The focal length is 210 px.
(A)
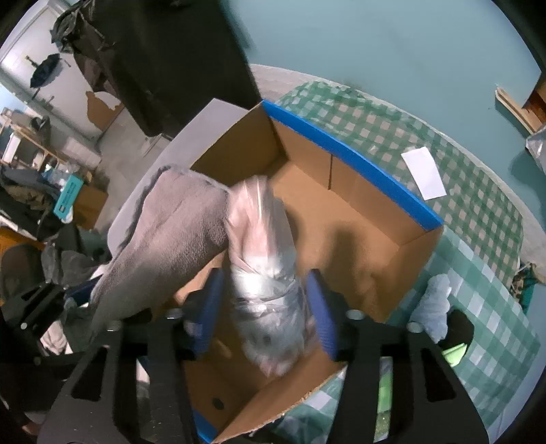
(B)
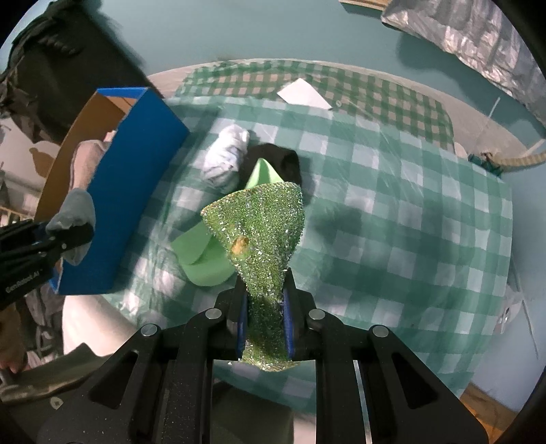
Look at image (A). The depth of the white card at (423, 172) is 0.538 m.
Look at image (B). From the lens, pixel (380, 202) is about 0.221 m away.
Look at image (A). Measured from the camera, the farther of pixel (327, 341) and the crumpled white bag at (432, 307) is the crumpled white bag at (432, 307).
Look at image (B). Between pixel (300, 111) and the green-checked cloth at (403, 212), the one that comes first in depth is the green-checked cloth at (403, 212).
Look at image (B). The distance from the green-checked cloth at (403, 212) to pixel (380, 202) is 0.032 m.
